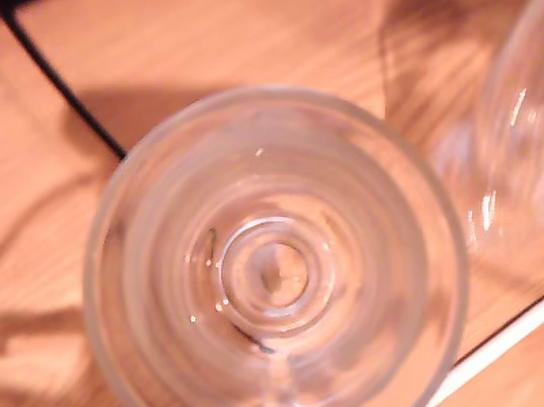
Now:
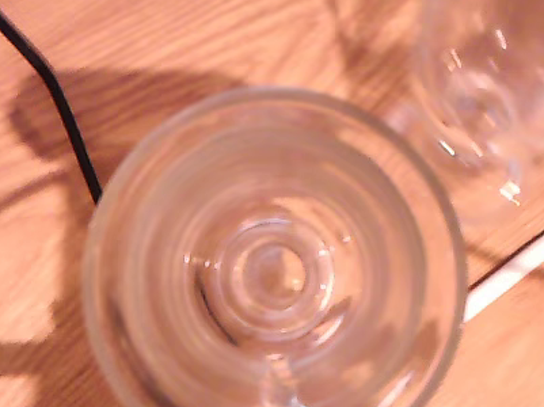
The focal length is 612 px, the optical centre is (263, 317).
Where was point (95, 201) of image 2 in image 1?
hidden
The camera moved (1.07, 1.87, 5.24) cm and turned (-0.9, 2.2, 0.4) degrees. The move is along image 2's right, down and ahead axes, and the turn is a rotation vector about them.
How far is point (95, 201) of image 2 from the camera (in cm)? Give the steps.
In image 1: hidden, so can't triangulate
Depth by eye: about 23.0 cm
